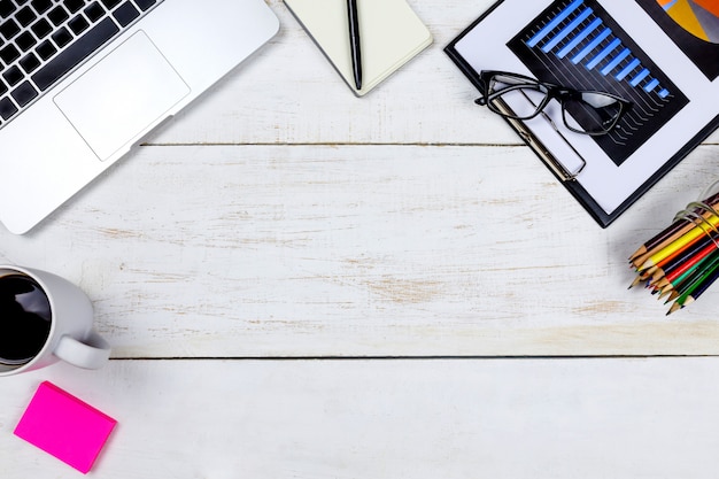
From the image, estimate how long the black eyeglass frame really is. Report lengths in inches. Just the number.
5.4

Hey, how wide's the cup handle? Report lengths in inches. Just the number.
1.3

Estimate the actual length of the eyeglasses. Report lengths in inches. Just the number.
5.2

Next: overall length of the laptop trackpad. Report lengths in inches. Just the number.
4.1

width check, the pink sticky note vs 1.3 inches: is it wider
yes

